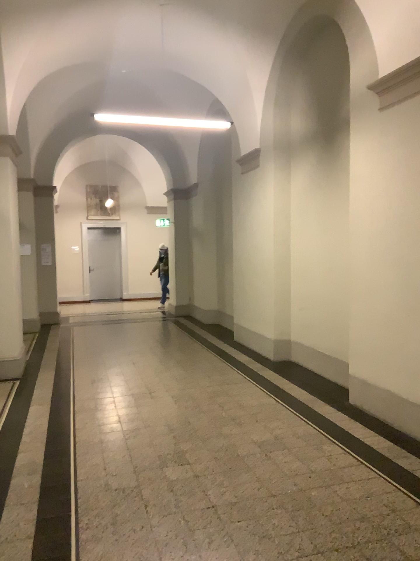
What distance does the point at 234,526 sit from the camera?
8.76 ft

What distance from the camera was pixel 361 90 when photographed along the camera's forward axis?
4406 mm

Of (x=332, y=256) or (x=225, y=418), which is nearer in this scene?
(x=225, y=418)

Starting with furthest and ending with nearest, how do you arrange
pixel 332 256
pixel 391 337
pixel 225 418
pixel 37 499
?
pixel 332 256 > pixel 225 418 > pixel 391 337 > pixel 37 499

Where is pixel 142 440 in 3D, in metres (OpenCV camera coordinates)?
(-0.55, 1.37, 3.86)

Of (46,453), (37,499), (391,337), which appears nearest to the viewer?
(37,499)

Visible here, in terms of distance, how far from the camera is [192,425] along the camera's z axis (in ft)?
13.6

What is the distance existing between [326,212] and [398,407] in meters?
2.02

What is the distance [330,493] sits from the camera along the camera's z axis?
3000mm

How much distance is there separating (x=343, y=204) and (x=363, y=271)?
0.73 meters

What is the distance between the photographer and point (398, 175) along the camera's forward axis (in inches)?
154

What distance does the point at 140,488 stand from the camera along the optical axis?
121 inches

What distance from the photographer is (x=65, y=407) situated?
15.2 ft

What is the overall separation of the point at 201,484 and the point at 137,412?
5.01ft

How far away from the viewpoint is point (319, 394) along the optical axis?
4.88m

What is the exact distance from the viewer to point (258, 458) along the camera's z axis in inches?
138

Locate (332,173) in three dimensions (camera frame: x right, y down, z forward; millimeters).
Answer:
(1251, -1024, 4730)

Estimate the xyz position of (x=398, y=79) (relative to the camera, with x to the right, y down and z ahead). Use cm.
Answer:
(155, -160, 383)

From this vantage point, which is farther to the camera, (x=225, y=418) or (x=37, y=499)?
(x=225, y=418)

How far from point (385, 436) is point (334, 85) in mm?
3328

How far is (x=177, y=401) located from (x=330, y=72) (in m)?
3.70

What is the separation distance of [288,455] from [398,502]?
86 centimetres
